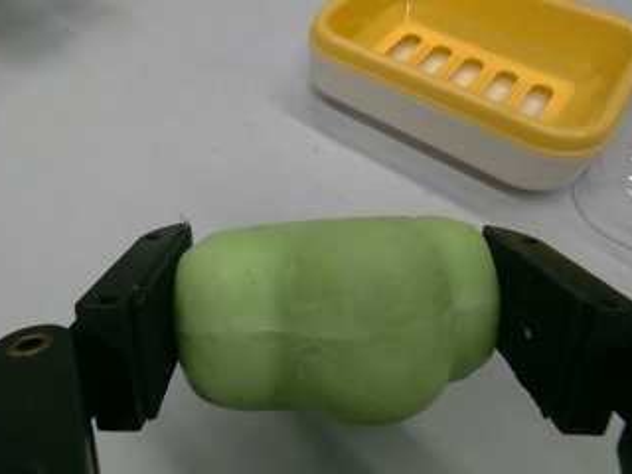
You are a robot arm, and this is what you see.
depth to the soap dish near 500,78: 0.211 metres.
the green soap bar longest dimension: 0.062 metres.
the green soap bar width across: 0.034 metres.
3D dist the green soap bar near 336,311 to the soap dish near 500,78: 0.191 metres.
